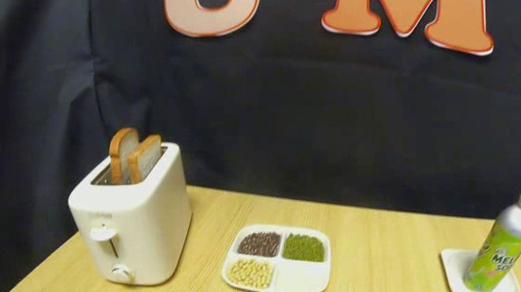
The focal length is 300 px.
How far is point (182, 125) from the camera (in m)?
0.776
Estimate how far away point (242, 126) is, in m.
0.720
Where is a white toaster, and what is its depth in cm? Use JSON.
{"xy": [130, 215], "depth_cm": 33.5}
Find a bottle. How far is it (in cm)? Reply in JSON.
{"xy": [513, 229], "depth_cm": 30.4}
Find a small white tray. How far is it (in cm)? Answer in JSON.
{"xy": [299, 275], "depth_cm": 43.1}
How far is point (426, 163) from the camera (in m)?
0.616
